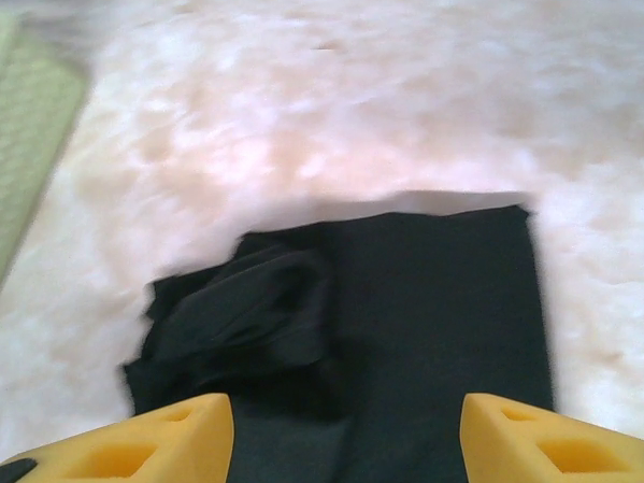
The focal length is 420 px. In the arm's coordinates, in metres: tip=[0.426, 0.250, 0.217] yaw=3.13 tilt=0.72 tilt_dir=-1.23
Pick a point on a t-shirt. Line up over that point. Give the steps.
T-shirt: pixel (429, 337)
Spot straight below the gripper: (426, 371)
Offset right in the image ≈ 0.003 m
Offset up in the image ≈ 0.021 m
Image right, in the arm's axes = (cos(yaw), sin(yaw)) = (cos(3.13), sin(3.13)) = (-1.000, 0.012)
Image up, in the arm's axes = (-sin(yaw), cos(yaw)) = (-0.012, -1.000)
Move = offset right × image right + offset up × image up = 0.003 × (-1.000, 0.012) + 0.021 × (-0.012, -1.000) = (-0.003, -0.021) m
Goal = tip + move = (0.426, 0.250) + (-0.003, -0.021) = (0.423, 0.229) m
Distance to move = √((-0.003)² + (-0.021)²) = 0.021 m
Lined up already (within 0.02 m)? 0.021 ≥ 0.02, so no
